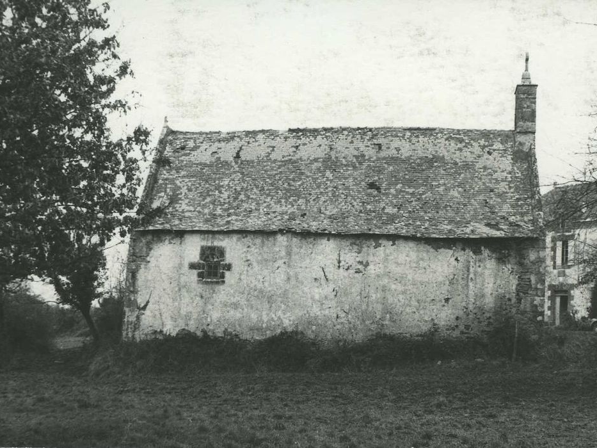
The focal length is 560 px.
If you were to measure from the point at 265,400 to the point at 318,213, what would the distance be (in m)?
8.34

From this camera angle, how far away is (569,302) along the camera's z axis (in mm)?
34393

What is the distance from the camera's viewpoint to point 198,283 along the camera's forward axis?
1999 centimetres

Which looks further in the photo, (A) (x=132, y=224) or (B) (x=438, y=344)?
(B) (x=438, y=344)

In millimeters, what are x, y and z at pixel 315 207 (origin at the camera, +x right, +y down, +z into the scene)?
(639, -625, 20601)

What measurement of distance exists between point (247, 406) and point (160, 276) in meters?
8.58

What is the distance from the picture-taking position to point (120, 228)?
11465mm

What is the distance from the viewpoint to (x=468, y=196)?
2039 centimetres

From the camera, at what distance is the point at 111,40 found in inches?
433

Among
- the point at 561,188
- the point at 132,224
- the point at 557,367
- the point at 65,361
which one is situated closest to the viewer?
the point at 561,188

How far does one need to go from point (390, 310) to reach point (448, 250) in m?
2.86

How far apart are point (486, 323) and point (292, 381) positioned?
7038 millimetres

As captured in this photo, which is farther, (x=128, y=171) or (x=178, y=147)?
(x=178, y=147)

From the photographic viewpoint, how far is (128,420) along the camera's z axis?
11.3 meters

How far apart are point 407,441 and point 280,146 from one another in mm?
15531

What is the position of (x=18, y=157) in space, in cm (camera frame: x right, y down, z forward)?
(-488, -115, 982)

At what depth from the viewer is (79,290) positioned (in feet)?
77.6

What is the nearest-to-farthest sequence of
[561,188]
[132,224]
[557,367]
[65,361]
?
[561,188] < [132,224] < [557,367] < [65,361]

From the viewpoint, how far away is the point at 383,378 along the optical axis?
16.1 meters

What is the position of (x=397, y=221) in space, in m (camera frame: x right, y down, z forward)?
(3.47, -0.08, 19.63)

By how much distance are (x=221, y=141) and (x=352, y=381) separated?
1257 centimetres

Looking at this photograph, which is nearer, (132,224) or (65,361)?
(132,224)

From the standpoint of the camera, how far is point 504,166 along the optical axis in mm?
21315
